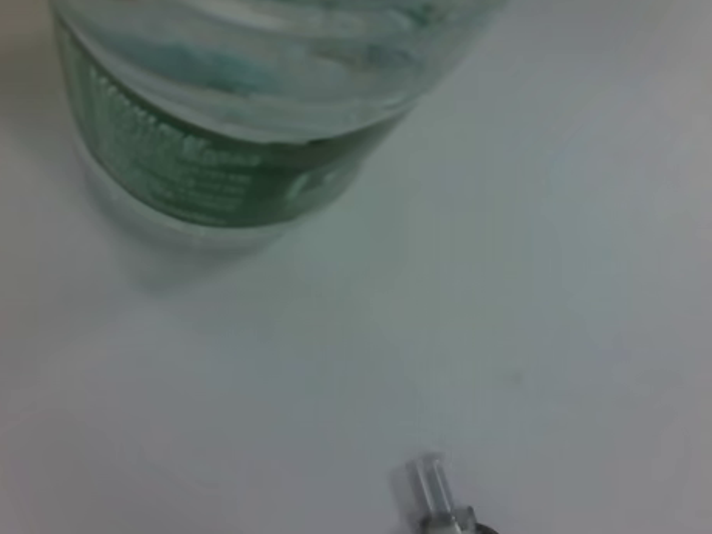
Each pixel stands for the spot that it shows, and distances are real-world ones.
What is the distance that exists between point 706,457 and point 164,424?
0.381ft

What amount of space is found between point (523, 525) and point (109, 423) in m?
0.09

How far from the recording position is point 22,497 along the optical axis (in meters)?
0.18

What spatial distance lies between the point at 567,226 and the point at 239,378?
0.08m

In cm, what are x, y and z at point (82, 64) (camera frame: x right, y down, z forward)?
(-3.6, -2.7, 12.1)

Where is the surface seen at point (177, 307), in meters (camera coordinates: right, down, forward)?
(-0.037, 0.008, 0.191)

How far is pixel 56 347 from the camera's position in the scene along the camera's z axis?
0.606 ft

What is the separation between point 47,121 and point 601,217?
0.402 ft

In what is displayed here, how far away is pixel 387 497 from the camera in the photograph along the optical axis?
19.4cm

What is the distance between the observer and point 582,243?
0.21 m

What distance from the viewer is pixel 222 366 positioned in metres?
0.19

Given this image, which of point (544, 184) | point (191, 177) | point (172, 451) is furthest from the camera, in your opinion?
point (544, 184)

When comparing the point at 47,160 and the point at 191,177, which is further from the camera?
the point at 47,160

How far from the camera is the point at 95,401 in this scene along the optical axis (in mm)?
185

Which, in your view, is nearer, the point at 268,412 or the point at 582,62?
the point at 268,412

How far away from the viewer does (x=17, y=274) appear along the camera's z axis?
185mm

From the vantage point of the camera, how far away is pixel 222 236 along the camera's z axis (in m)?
0.17

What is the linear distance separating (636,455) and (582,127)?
7.3 cm

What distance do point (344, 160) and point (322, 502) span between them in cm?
8.4

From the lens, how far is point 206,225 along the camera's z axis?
0.544 ft

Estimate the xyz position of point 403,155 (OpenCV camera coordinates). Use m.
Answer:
(0.010, -0.025, 0.208)

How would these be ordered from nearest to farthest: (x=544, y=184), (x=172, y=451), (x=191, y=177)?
1. (x=191, y=177)
2. (x=172, y=451)
3. (x=544, y=184)
